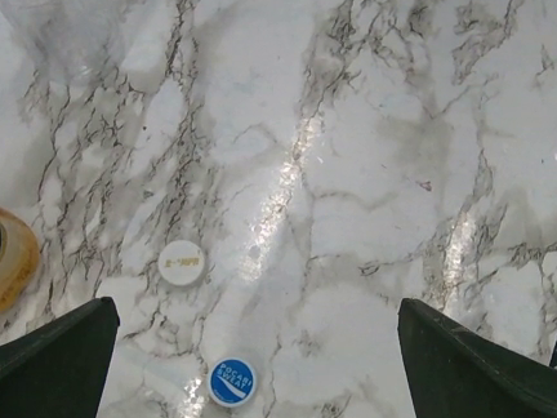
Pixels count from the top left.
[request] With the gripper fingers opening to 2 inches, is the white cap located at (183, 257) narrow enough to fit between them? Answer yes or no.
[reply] yes
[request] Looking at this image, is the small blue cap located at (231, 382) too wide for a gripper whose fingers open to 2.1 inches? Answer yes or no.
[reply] no
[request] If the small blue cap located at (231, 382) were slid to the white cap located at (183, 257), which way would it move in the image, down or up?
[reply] up
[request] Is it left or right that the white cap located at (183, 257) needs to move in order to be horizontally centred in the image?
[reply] right
